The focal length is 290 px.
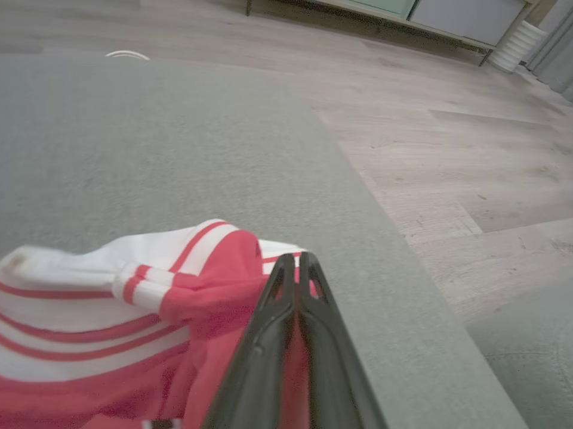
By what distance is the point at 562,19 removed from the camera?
2518 mm

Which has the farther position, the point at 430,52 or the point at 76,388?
the point at 430,52

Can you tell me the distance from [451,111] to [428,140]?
0.441 metres

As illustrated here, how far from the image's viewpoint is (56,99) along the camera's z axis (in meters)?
0.269

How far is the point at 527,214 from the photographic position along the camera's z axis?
1.087m

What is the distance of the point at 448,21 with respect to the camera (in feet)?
6.273

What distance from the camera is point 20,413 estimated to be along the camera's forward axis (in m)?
0.110

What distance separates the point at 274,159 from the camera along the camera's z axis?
0.971ft

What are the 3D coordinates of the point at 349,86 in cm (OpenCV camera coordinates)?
(28.6, -58.2, 137.6)

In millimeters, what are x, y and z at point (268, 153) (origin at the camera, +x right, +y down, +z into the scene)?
(-18, -61, 301)

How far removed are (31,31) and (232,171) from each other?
1.248 meters

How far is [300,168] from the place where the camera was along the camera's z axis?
0.985ft

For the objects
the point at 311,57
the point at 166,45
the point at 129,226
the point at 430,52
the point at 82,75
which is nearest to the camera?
the point at 129,226

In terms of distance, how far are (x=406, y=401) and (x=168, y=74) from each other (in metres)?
0.391

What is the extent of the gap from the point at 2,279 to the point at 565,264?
137.6cm

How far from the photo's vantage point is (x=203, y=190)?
23.9 centimetres

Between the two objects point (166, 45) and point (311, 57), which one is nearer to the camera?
point (166, 45)

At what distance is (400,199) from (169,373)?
0.910 meters

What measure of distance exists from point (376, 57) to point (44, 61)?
5.877 ft

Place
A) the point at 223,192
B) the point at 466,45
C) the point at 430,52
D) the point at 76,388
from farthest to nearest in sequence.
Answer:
the point at 466,45
the point at 430,52
the point at 223,192
the point at 76,388

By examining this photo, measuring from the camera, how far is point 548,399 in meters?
0.267

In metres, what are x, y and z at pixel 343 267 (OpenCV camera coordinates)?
(0.045, 0.042, 0.228)

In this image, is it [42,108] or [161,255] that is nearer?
[161,255]
